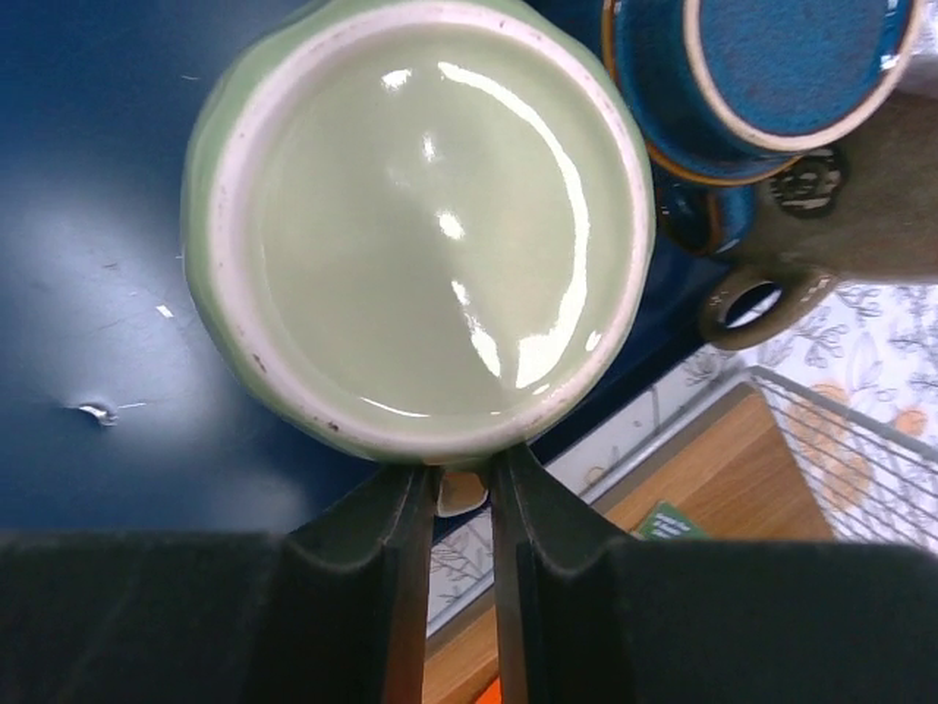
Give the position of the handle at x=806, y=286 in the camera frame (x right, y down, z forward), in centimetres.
(9.8, -2.1, 16.6)
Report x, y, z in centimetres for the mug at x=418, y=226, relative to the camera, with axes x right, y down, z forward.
(-0.8, -2.1, 9.1)
